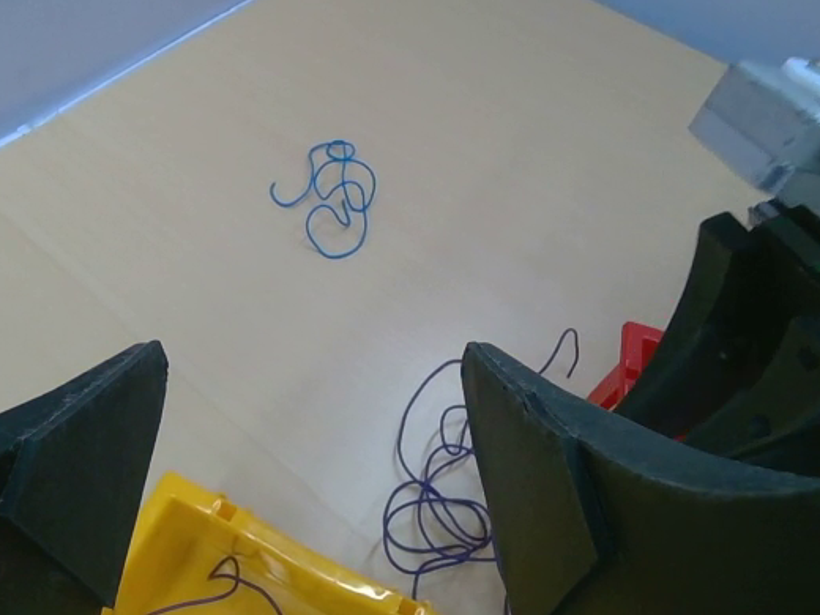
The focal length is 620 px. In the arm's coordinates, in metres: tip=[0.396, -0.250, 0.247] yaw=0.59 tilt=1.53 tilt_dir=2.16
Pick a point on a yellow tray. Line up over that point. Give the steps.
Yellow tray: pixel (186, 530)
Where the gripper would land: (306, 568)
Gap right in the picture ≈ -0.060 m
Gap up in the picture ≈ 0.009 m
Picture right, in the arm's axes = (cos(yaw), sin(yaw)) = (cos(0.59), sin(0.59)) = (0.831, 0.556)
Picture up, in the arm's axes = (-sin(yaw), cos(yaw)) = (-0.556, 0.831)
Move = gap right × picture right + gap up × picture up = -0.060 × (0.831, 0.556) + 0.009 × (-0.556, 0.831) = (-0.055, -0.026) m
New position = tip + move = (0.396, -0.250) + (-0.055, -0.026) = (0.341, -0.276) m
Distance to move = √((-0.055)² + (-0.026)²) = 0.061 m
Lined up already (within 0.02 m)? 0.061 ≥ 0.02, so no
